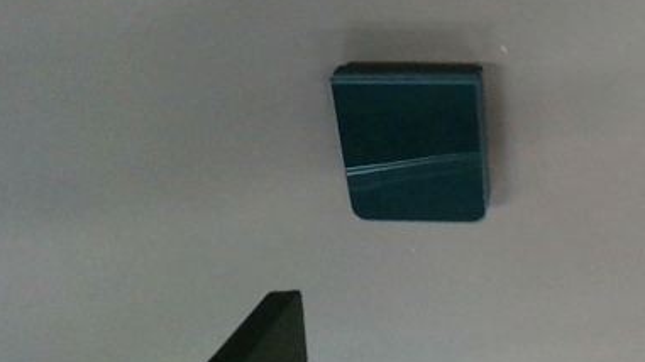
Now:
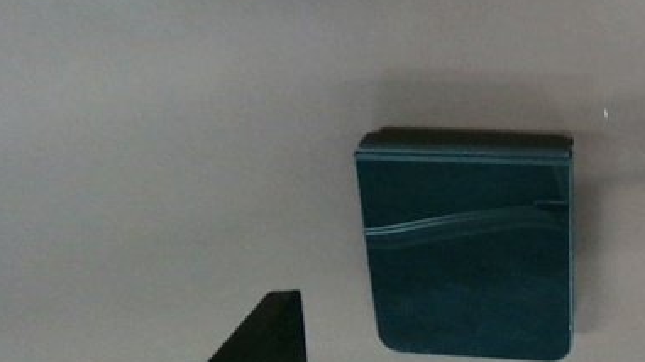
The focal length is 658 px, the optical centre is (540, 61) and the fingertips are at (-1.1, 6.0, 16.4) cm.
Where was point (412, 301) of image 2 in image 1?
[375, 182]
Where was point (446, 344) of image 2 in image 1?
[402, 213]
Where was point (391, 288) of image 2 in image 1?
[360, 173]
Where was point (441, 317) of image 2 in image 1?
[396, 192]
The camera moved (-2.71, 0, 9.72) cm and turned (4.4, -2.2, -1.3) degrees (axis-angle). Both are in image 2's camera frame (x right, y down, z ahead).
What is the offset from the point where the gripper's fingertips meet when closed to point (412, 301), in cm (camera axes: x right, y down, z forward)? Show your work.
In image 1: (375, 182)
Lens distortion: small
With the camera's turn undone = (375, 182) rotated by (-4.4, 2.2, 1.3) degrees = (396, 230)
Parallax in y = 230 − 301 = -71 px
Pixels from centre = 230 − 61 = 169 px
Depth = (focal length × move down − pixels from centre × move ahead) ÷ parallax = (658 × 0 − 169 × 9.72) ÷ (-71) = (0 − 1642.68) ÷ (-71) = -1642.68 ÷ (-71) = 23.1 cm
Right of the camera = (x − centre x) × depth ÷ focal length = (412 − 540) × 23.1 ÷ 658 = -4.5 cm
Down from the camera = (y − centre y) × depth ÷ focal length = (301 − 61) × 23.1 ÷ 658 = 8.4 cm
From the fingertips = (right, down, depth) − fingertips = (-4.5, 8.4, 23.1) − (-1.1, 6.0, 16.4) = (-3.4, 2.4, 6.7) cm
Is that point where the fingertips would close? no
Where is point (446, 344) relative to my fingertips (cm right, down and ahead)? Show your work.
In image 1: (402, 213)
Lens distortion: small
With the camera's turn undone = (402, 213) rotated by (-4.4, 2.2, 1.3) degrees = (422, 263)
Parallax in y = 263 − 344 = -81 px
Pixels from centre = 263 − 61 = 202 px
Depth = (focal length × move down − pixels from centre × move ahead) ÷ parallax = (658 × 0 − 202 × 9.72) ÷ (-81) = (0 − 1963.44) ÷ (-81) = -1963.44 ÷ (-81) = 24.2 cm
Right of the camera = (x − centre x) × depth ÷ focal length = (446 − 540) × 24.2 ÷ 658 = -3.5 cm
Down from the camera = (y − centre y) × depth ÷ focal length = (344 − 61) × 24.2 ÷ 658 = 10.4 cm
From the fingertips = (right, down, depth) − fingertips = (-3.5, 10.4, 24.2) − (-1.1, 6.0, 16.4) = (-2.4, 4.4, 7.8) cm
Is that point where the fingertips would close? no
